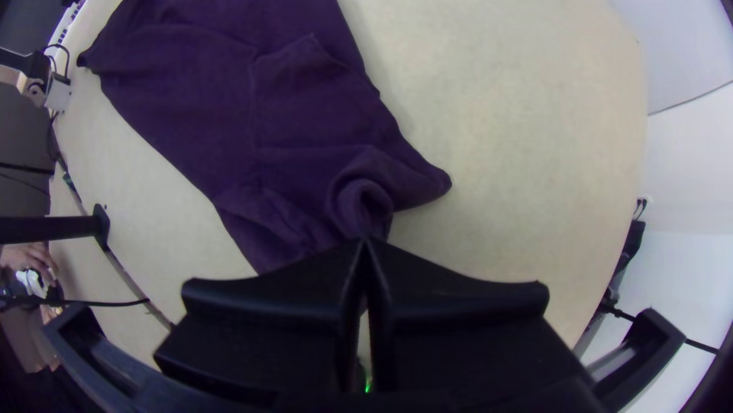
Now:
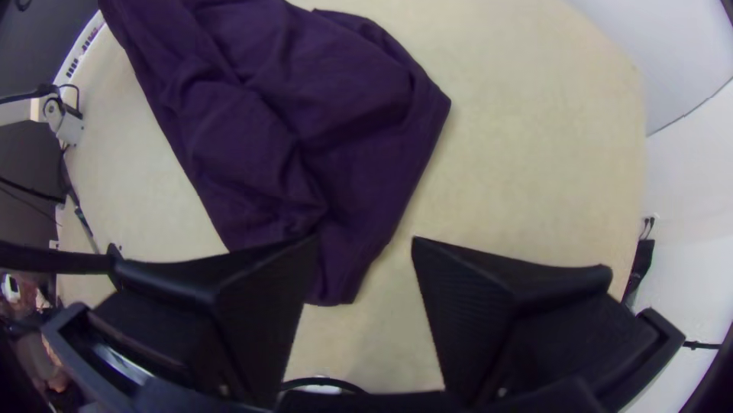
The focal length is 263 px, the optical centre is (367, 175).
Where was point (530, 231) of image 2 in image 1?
[522, 190]
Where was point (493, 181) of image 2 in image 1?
[485, 133]
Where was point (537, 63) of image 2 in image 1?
[537, 21]
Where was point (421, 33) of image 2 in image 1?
out of view
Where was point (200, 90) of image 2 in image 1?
moved
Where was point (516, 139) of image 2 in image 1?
[511, 93]
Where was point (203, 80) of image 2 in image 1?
moved
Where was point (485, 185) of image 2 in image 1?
[476, 137]
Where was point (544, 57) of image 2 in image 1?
[545, 17]
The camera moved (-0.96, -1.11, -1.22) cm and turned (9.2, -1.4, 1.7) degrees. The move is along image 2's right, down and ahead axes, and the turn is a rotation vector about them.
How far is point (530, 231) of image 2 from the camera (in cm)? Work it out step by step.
In image 1: (522, 190)
Lens distortion: too large to triangulate
Depth by eye ≈ 21.4 cm
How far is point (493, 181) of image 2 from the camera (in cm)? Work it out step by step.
In image 1: (485, 133)
Lens distortion: too large to triangulate
Depth by eye ≈ 22.7 cm
